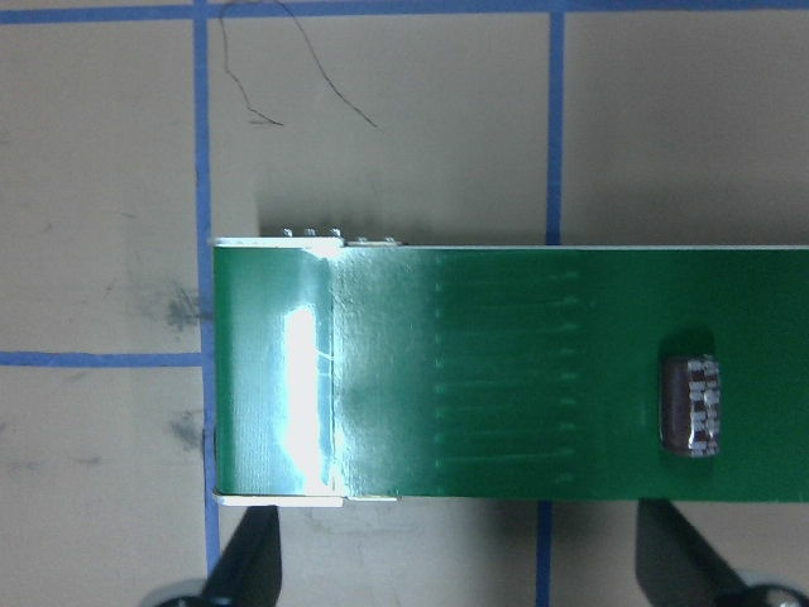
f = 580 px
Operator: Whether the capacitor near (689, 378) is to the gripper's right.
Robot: yes
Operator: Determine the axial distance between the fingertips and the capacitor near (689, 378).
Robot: 17.0 centimeters
